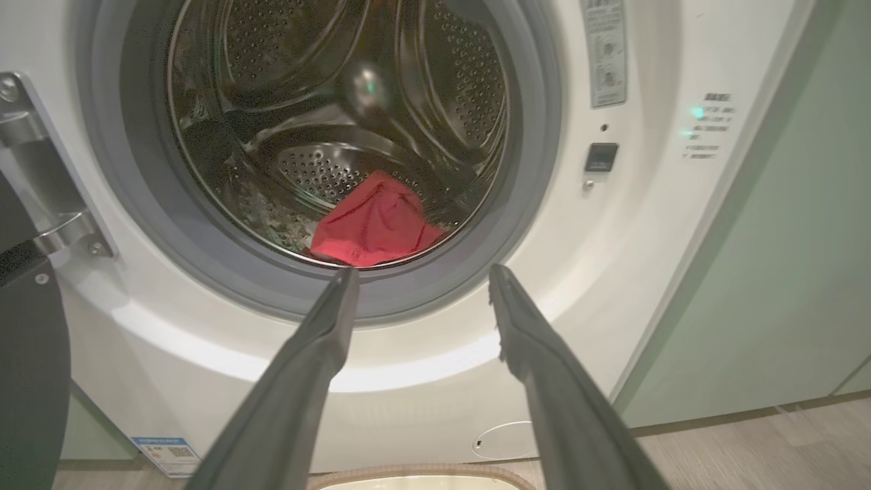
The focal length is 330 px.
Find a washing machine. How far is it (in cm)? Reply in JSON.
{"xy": [647, 238], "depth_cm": 27.6}
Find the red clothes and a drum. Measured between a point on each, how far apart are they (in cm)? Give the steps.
Red clothes: at (375, 220), depth ≈ 43.1 cm
Drum: at (326, 103), depth ≈ 54.5 cm
Gap across the image ≈ 22.1 cm
Depth gap = 54.5 - 43.1 = 11.4 cm
Distance = √(gap across the image² + depth gap²) = √(22.1² + 11.4²) = 24.9 cm
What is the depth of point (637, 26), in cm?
20.3
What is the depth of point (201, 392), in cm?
34.3
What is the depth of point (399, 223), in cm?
43.2
